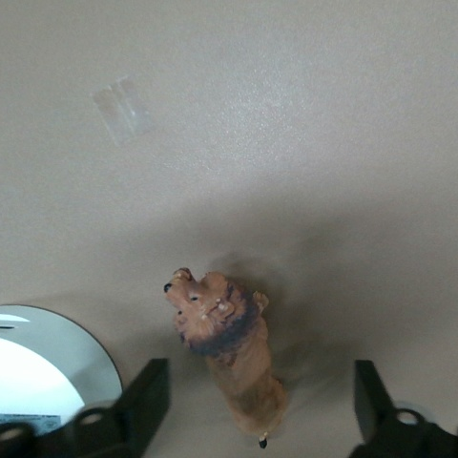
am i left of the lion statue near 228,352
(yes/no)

No

